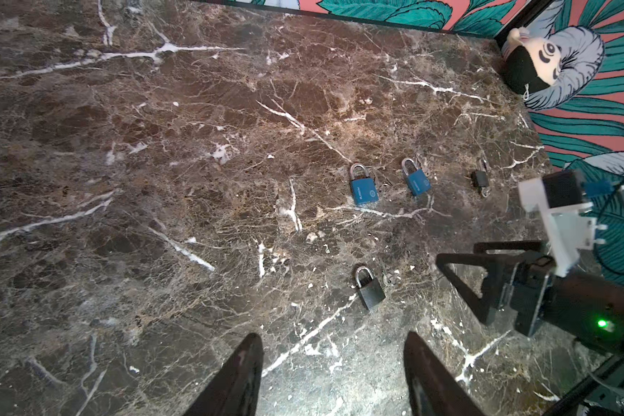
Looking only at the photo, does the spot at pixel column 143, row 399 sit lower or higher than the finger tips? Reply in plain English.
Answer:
In the photo, the spot at pixel column 143, row 399 appears lower than the finger tips.
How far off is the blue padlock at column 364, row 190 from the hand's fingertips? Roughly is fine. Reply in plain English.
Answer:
The gap from the gripper tips to the blue padlock at column 364, row 190 is around 28 cm.
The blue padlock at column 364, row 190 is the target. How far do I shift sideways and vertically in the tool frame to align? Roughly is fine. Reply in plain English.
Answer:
The alignment correction needed for the blue padlock at column 364, row 190 in the gripper frame is 5 cm to the right and 5 cm down.
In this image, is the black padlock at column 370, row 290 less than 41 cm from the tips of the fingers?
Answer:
yes
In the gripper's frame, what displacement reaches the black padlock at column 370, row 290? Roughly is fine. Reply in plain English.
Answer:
In the end effector's own frame, reaching the black padlock at column 370, row 290 takes a move of 5 cm to the right, 15 cm down and 18 cm forward.
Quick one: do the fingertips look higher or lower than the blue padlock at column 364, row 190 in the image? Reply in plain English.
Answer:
In the image, the fingertips appear lower than the blue padlock at column 364, row 190.
